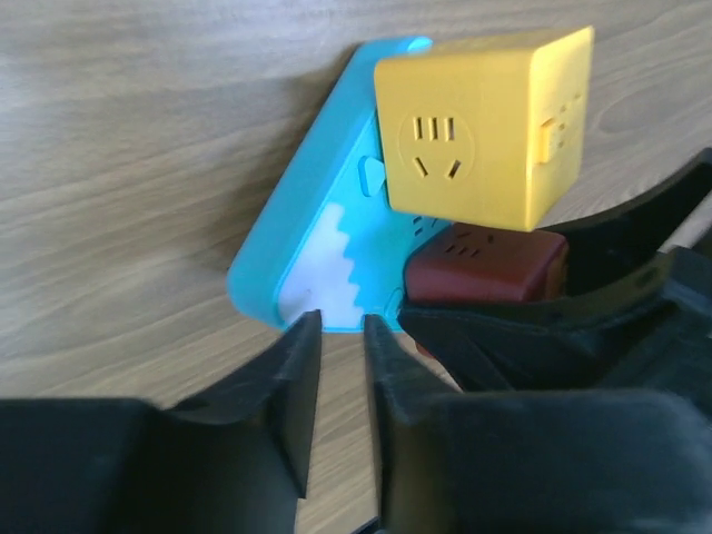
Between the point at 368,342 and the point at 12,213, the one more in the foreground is the point at 368,342.
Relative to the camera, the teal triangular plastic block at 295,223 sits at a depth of 15.9cm.
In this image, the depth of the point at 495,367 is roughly 17.7cm.
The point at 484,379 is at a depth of 18.4cm.
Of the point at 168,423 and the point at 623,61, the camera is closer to the point at 168,423.
